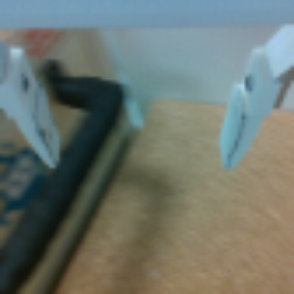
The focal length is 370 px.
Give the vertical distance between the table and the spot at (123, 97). 14.4cm
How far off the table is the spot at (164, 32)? 11.0cm
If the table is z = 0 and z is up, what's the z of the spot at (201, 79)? 4.1cm
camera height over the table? 36.5cm
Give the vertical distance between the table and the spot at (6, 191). 11.9cm
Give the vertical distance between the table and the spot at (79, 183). 14.2cm
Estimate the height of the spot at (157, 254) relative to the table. 0.0cm
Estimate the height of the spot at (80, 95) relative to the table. 14.7cm
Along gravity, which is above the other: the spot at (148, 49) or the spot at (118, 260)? the spot at (148, 49)
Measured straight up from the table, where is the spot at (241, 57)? 7.6cm
